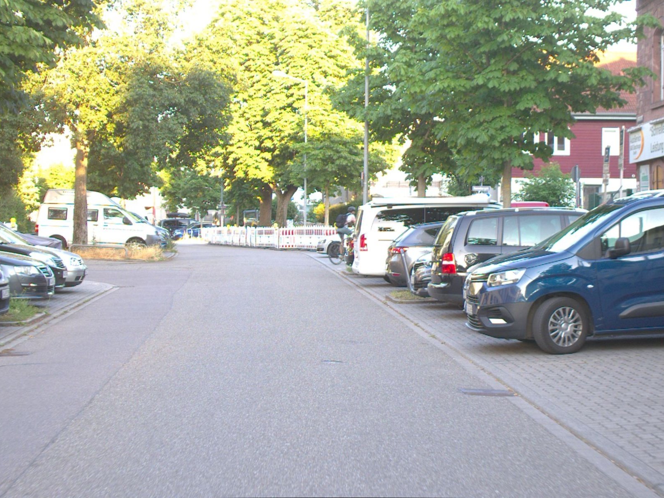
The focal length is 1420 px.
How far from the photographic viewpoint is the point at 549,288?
1577cm

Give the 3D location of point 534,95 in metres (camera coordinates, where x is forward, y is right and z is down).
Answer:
(25.66, 3.65, -2.75)

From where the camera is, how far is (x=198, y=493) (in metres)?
8.10

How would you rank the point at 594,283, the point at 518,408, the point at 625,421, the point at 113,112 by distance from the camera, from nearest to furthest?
the point at 625,421 < the point at 518,408 < the point at 594,283 < the point at 113,112

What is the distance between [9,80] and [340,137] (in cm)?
4989

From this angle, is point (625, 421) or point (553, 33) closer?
point (625, 421)

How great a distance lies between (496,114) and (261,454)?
56.7ft

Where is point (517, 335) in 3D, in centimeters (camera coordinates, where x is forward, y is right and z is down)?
(1579, 206, 95)

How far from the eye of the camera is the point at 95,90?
50.7 m

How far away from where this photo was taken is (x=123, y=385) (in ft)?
44.9

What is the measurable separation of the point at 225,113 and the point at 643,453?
139ft

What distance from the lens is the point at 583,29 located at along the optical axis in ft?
81.1

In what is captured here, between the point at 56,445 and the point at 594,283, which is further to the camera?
the point at 594,283

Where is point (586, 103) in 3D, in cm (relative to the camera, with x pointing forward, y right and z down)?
(2594, 464, -263)

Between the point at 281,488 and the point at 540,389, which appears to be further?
the point at 540,389

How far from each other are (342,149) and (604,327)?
177 feet

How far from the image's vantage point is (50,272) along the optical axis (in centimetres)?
2364

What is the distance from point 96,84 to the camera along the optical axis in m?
47.1

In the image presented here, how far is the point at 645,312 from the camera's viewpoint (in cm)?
1584

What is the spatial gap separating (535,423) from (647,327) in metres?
4.87

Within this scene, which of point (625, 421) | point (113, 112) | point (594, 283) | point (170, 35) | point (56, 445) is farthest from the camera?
point (170, 35)

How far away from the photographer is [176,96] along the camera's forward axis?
4830cm

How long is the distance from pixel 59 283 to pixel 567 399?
13011mm
